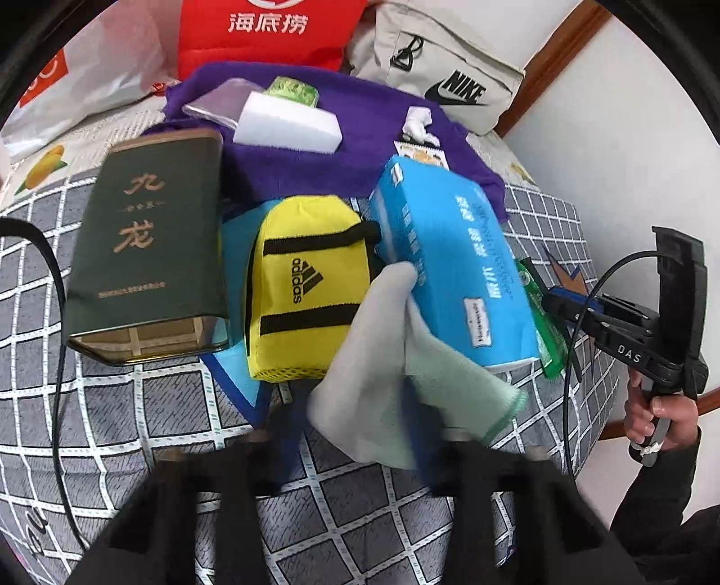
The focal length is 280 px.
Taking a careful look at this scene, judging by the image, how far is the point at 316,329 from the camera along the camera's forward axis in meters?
0.134

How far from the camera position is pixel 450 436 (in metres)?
0.081

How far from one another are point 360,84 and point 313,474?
1.351ft

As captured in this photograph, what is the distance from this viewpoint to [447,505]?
5.99 inches

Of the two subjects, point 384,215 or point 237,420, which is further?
point 384,215

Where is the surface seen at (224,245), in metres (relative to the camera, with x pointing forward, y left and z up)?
(0.164, 0.086, 0.044)

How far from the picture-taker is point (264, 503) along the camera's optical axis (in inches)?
4.62

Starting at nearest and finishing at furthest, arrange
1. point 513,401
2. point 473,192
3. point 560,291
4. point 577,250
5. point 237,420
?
point 513,401, point 237,420, point 473,192, point 560,291, point 577,250

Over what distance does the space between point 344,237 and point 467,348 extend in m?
0.088

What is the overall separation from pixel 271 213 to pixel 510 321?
15.9cm

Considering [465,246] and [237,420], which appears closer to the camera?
[237,420]

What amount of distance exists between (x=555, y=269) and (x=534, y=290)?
115 millimetres

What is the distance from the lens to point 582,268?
1.197 feet

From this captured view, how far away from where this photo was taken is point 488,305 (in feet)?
0.469

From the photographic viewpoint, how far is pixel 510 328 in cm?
14.4

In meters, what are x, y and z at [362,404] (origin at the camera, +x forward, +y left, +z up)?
(0.111, -0.003, -0.038)

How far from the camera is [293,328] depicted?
5.33 inches
